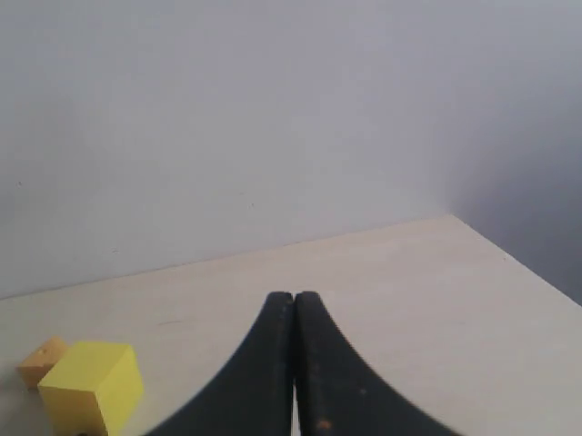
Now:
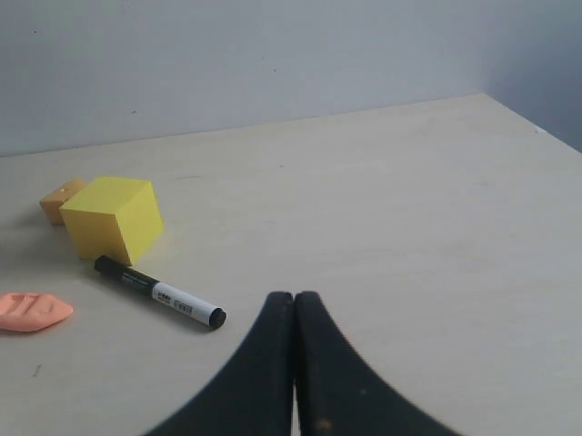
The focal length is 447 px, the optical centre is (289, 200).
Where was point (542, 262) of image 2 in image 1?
[525, 419]
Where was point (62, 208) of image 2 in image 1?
[40, 385]
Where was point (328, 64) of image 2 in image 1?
[304, 198]
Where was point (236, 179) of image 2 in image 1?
[218, 323]
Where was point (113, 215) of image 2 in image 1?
[92, 393]
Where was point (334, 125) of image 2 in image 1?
[313, 254]
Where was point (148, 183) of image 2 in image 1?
[129, 346]
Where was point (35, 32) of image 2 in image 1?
[21, 186]
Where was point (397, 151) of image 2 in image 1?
[376, 284]
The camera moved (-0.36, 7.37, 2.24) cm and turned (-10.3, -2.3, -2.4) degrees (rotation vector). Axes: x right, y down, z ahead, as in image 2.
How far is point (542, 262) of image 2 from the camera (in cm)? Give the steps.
Same point in image 1: (525, 419)
Lens distortion: small
With the camera's turn undone = (525, 419) rotated by (10.3, 2.3, 2.4) degrees = (524, 339)
Parallax in y = 339 - 262 = 77 px
Pixels from centre = 339 - 200 = 139 px
Depth = (focal length * move down - pixels from centre * move ahead) / parallax = (447 * 7.37 - 139 * 2.24) / 77 = (3294.39 - 311.36) / 77 = 2983.03 / 77 = 38.7 cm
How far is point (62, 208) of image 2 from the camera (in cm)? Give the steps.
Same point in image 1: (40, 385)
Lens distortion: small
With the camera's turn undone = (40, 385) rotated by (10.3, 2.3, 2.4) degrees = (70, 285)
Parallax in y = 285 - 208 = 77 px
Pixels from centre = 285 - 200 = 85 px
Depth = (focal length * move down - pixels from centre * move ahead) / parallax = (447 * 7.37 - 85 * 2.24) / 77 = (3294.39 - 190.4) / 77 = 3103.99 / 77 = 40.3 cm
